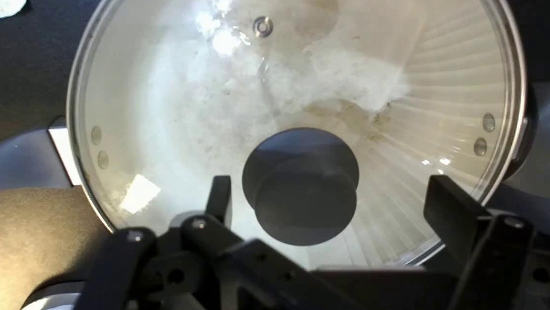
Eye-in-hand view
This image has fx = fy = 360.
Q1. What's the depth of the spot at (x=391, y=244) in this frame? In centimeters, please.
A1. roughly 29.4 cm

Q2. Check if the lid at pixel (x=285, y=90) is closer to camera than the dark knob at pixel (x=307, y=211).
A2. no

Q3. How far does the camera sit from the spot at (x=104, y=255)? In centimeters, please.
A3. roughly 9.7 cm

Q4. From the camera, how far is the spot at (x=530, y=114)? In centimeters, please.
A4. roughly 23.3 cm

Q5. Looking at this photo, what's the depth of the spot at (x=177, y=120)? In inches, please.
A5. roughly 11.0 in

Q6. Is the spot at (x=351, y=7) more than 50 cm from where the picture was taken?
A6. no

